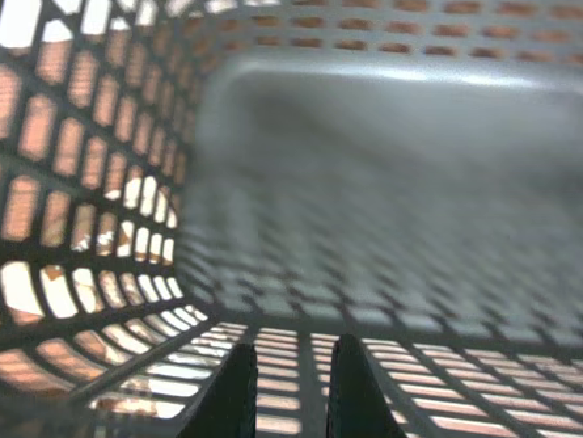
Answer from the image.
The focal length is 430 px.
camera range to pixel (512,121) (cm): 36.3
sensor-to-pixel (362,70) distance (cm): 36.4
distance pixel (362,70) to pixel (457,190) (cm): 12.8
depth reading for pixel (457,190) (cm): 35.3
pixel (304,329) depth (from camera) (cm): 32.6
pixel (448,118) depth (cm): 36.3
